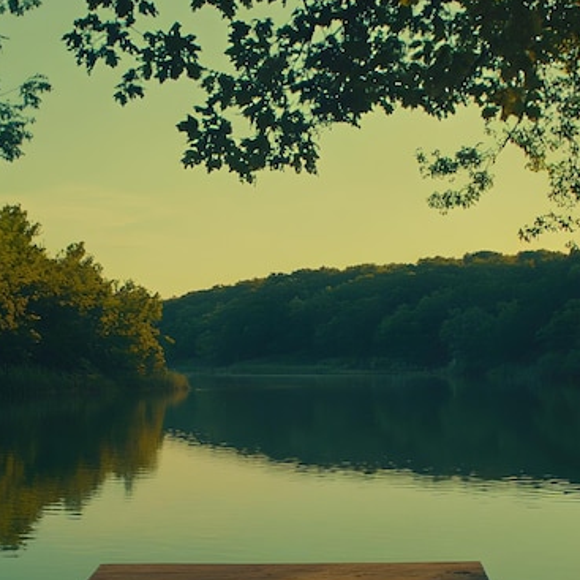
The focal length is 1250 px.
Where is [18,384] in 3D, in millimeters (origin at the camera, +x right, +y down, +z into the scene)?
(-13984, 4881, 64271)

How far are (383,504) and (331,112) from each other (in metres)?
15.6

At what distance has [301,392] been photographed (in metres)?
74.9

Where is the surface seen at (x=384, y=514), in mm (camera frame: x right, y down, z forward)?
(1618, 3827, 21186)

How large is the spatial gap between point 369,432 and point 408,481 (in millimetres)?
14096

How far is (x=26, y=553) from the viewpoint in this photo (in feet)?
53.7

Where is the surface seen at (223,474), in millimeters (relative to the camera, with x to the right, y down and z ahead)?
(-1481, 4124, 27760)

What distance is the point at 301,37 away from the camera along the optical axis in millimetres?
7637

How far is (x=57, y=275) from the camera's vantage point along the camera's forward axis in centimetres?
7594

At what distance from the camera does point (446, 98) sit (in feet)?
25.7

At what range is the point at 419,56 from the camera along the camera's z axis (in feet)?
24.7

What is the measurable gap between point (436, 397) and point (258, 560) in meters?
52.2

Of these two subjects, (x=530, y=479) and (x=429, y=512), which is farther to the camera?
(x=530, y=479)

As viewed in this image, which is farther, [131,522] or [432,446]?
[432,446]

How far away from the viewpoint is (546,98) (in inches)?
463

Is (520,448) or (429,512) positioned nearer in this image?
(429,512)

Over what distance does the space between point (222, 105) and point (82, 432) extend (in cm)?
3276

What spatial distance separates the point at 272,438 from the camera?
37770 mm

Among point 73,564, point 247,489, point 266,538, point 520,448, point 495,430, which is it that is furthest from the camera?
point 495,430

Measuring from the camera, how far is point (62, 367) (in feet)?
236

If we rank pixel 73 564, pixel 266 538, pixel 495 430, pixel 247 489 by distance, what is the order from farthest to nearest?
1. pixel 495 430
2. pixel 247 489
3. pixel 266 538
4. pixel 73 564

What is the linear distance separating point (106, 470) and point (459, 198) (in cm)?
1571

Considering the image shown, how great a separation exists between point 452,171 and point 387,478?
1369 centimetres
